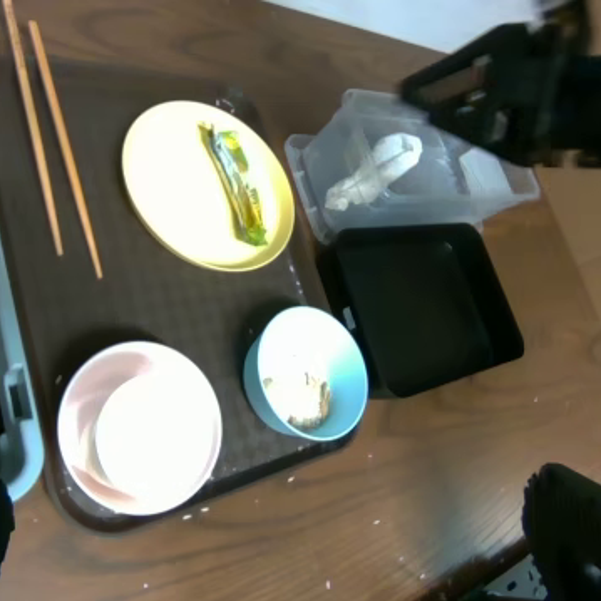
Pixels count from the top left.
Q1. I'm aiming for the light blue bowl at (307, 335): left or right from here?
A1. right

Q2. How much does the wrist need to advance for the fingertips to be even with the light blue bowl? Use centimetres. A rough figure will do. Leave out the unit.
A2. 38

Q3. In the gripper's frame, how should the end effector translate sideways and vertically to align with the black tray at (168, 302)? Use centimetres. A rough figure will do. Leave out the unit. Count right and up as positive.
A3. -8, -14

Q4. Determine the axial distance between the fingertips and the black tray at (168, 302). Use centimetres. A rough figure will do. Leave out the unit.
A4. 36

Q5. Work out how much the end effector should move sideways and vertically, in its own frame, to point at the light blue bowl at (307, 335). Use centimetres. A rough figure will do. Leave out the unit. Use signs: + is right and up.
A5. 4, -18

